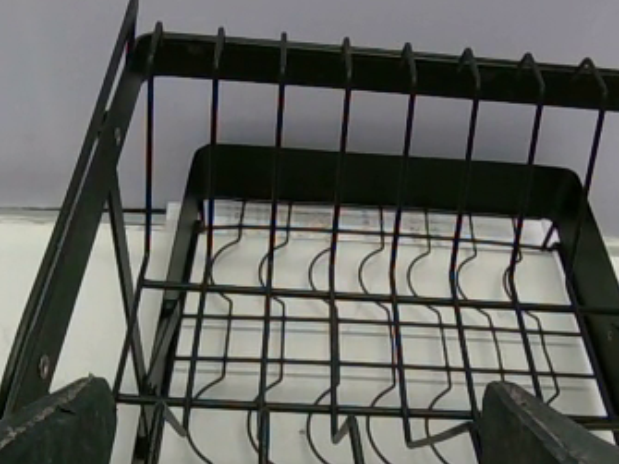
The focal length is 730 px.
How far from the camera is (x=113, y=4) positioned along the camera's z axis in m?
0.47

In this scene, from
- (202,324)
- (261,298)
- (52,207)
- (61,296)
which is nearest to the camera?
(61,296)

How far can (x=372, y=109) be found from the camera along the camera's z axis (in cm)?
52.8

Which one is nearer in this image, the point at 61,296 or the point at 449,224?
the point at 61,296

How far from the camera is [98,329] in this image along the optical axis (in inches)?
18.40

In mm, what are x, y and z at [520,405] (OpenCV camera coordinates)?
(36, 30, 120)

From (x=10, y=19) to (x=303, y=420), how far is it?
30.7 cm

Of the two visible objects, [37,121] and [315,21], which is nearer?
[315,21]

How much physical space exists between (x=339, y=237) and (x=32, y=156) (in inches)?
9.07

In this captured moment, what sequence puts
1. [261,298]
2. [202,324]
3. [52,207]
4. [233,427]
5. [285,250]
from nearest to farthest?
1. [233,427]
2. [202,324]
3. [261,298]
4. [285,250]
5. [52,207]

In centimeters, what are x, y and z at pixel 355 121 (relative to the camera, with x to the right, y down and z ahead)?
(3.4, -7.8, 53.6)

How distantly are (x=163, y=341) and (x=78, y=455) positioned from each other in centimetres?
28.6

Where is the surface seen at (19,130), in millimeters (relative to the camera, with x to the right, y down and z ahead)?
(-203, -70, 521)

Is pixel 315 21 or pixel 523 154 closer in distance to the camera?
pixel 315 21

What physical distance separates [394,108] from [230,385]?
0.754ft

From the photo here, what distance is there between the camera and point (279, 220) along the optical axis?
55.0 centimetres

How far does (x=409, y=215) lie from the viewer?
1.853 ft

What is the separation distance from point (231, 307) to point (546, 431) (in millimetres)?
382

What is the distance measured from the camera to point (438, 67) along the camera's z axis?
27.4 cm

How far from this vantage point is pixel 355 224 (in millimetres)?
553

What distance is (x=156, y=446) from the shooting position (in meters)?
0.39

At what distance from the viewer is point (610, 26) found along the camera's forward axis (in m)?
0.49

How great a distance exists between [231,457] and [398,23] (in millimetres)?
290
